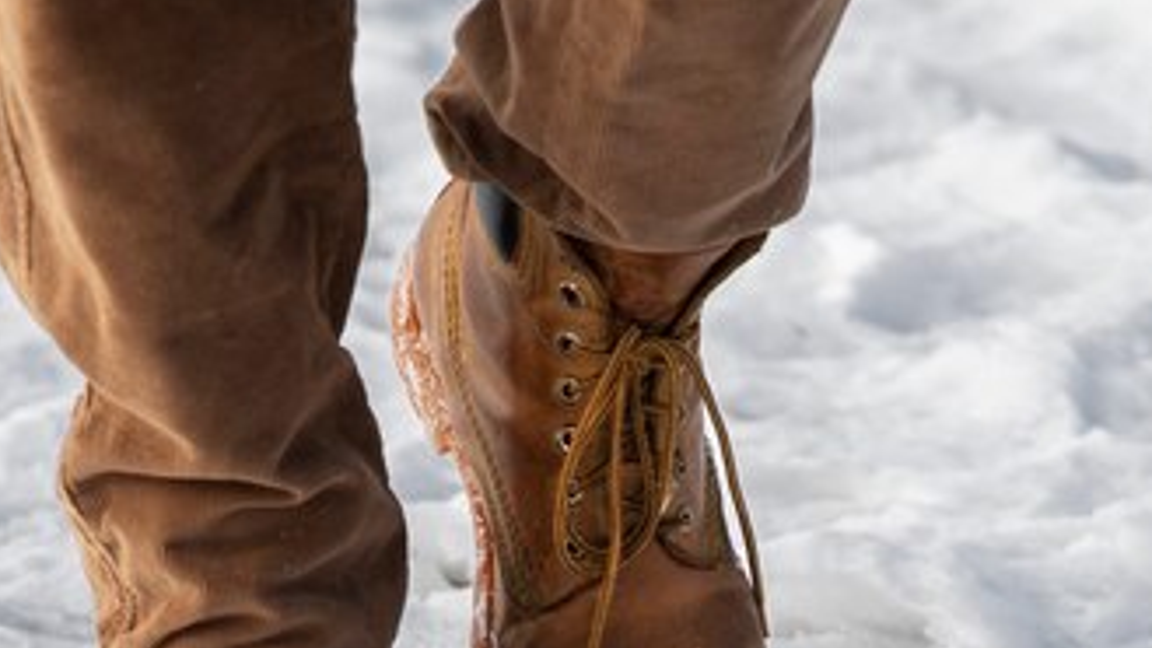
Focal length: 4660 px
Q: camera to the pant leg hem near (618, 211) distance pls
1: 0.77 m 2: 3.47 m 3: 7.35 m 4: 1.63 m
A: 4
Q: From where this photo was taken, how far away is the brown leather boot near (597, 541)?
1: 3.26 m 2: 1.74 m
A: 2
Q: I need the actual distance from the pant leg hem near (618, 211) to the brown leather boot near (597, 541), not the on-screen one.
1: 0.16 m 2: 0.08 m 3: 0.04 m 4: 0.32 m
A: 1
